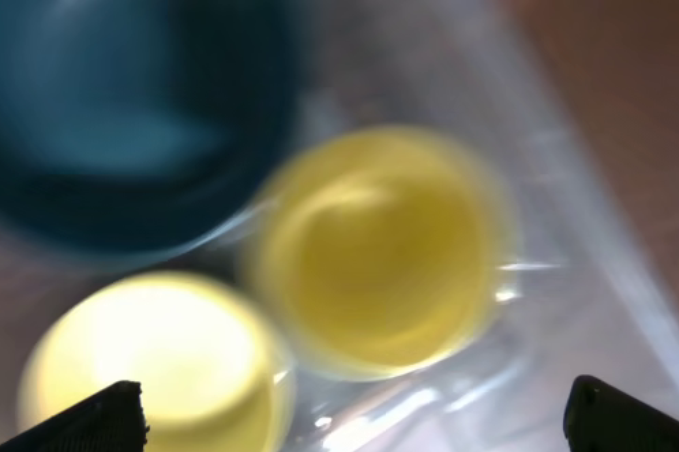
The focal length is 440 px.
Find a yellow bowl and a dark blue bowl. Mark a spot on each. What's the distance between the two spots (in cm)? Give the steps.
Yellow bowl: pixel (168, 332), depth ≈ 25.5 cm
Dark blue bowl: pixel (104, 108), depth ≈ 24.1 cm
Offset across the image ≈ 12.9 cm
Depth offset = 25.5 - 24.1 = 1.4 cm
Distance = sqrt(offset across the image^2 + depth offset^2) = sqrt(12.9^2 + 1.4^2) = 13.0 cm
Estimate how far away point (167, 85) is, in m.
0.24
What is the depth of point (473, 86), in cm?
28.0
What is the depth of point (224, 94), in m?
0.24
